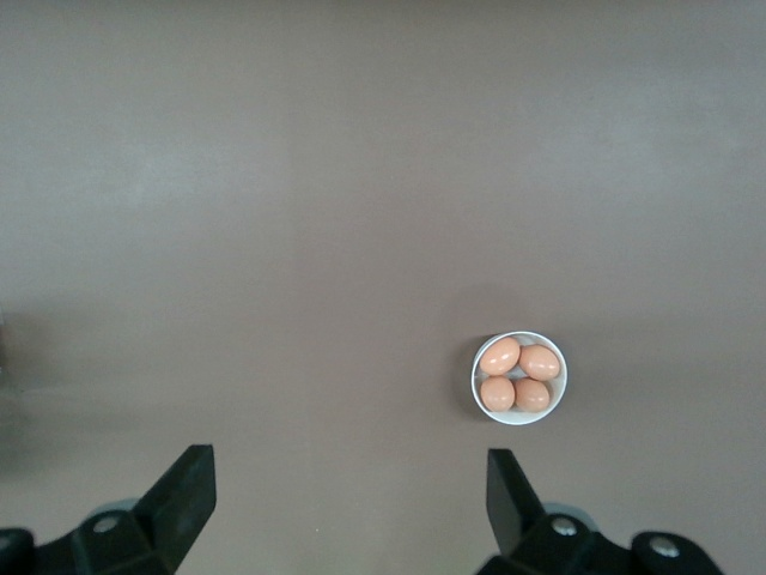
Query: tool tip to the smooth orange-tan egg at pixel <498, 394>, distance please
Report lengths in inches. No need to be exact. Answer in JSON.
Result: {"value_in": 17}
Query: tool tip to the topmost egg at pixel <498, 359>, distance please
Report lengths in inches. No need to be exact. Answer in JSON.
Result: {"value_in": 17}
